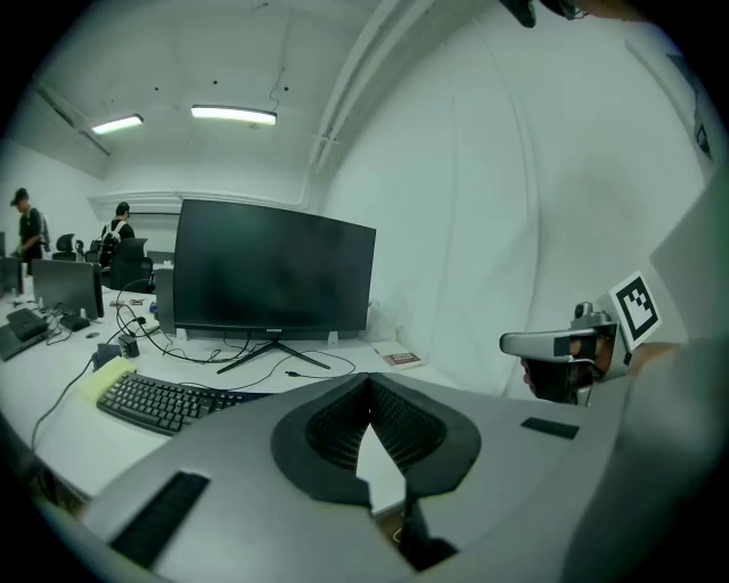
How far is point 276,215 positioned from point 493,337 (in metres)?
0.693

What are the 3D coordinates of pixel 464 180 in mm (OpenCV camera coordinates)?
(369, -414, 525)

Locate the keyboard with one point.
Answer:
(161,402)

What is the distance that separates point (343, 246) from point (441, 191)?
1.593 feet

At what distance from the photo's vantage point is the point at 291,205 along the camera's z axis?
2.515 meters

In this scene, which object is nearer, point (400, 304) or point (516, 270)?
point (516, 270)

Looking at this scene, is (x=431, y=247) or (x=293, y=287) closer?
(x=293, y=287)

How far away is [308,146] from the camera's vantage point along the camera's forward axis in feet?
7.396

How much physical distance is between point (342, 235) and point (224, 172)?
3077mm

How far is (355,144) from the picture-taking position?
1870mm

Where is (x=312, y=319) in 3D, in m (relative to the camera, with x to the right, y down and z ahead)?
(-0.161, 0.086, 0.508)

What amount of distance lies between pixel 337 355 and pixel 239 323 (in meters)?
0.331

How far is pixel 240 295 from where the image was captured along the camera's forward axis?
0.404 meters

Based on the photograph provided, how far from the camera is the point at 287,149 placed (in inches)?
88.96

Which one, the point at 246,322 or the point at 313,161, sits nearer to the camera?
the point at 246,322

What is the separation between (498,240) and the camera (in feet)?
1.382

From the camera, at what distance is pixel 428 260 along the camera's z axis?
67.5 centimetres

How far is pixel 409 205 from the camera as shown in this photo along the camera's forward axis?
815 mm
